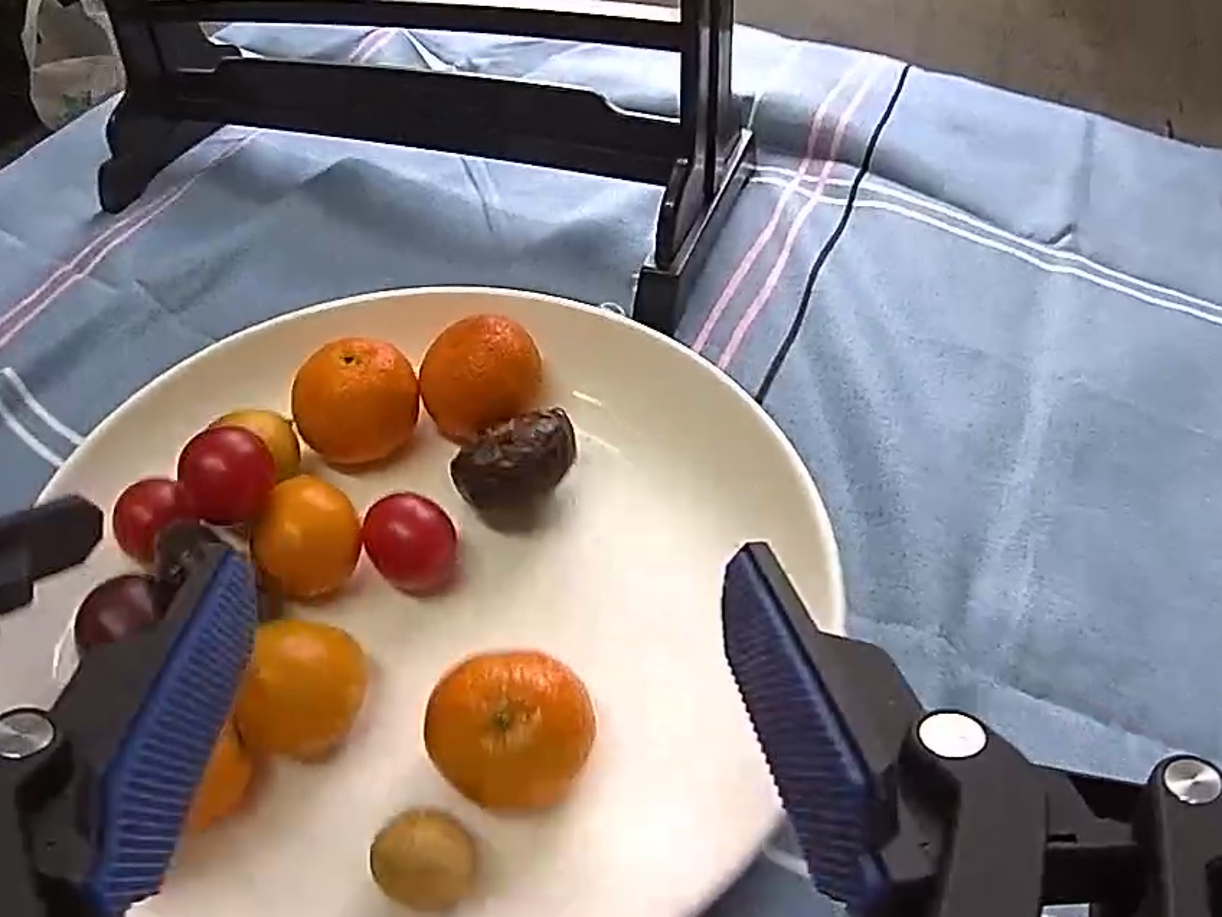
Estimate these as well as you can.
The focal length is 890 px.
If the yellow fruit @ <273, 428> tows the wrinkled dark brown fruit @ <522, 460> behind it, which way is the pair heading in the image, left or right?
Answer: left
Which direction of camera yaw, right or left, would take the yellow fruit @ <273, 428> farther from the middle of the image?
Answer: right
